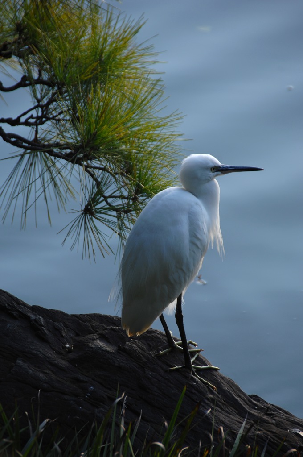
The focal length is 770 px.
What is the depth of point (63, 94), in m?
1.384
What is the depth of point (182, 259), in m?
1.347
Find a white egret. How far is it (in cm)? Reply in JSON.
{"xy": [171, 247], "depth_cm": 133.4}
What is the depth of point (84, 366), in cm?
133.7
